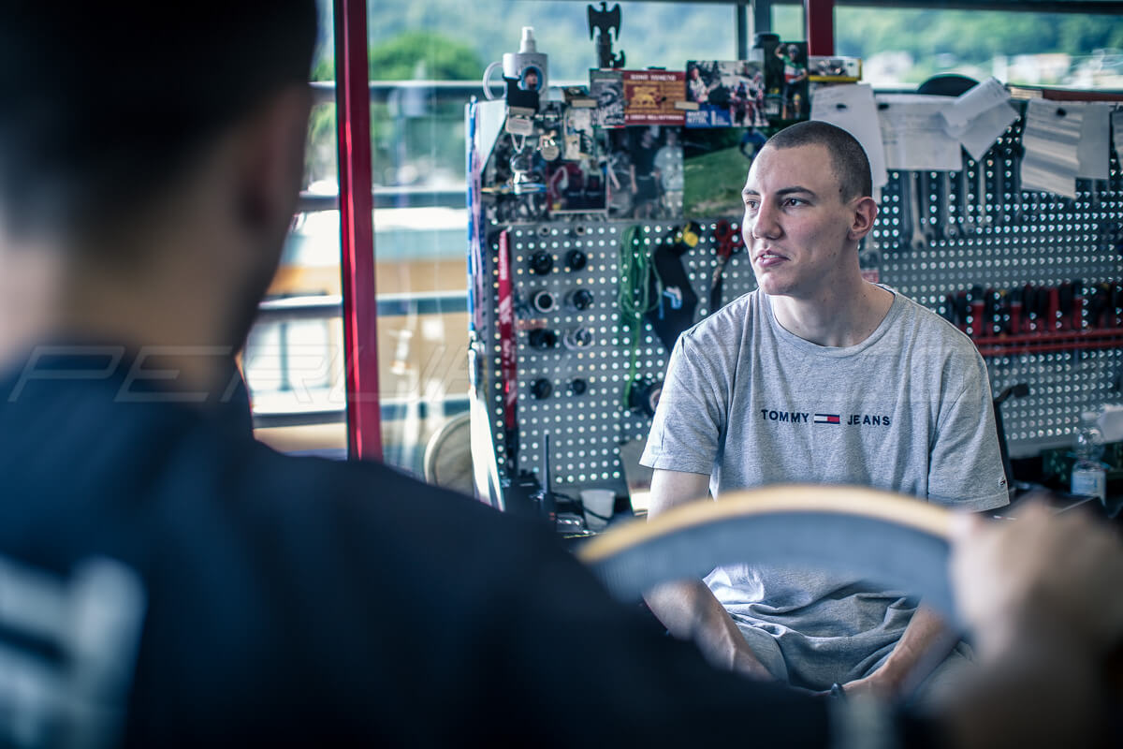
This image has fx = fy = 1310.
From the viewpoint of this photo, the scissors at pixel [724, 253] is 2.64 meters away.
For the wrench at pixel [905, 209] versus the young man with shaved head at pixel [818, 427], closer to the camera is the young man with shaved head.
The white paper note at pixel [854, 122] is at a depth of 2.66 meters.
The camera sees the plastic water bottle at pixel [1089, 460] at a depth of 2.82 meters.
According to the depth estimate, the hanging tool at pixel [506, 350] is 2.55 meters from the camera.
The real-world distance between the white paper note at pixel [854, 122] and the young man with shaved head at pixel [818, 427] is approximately 0.93 meters.
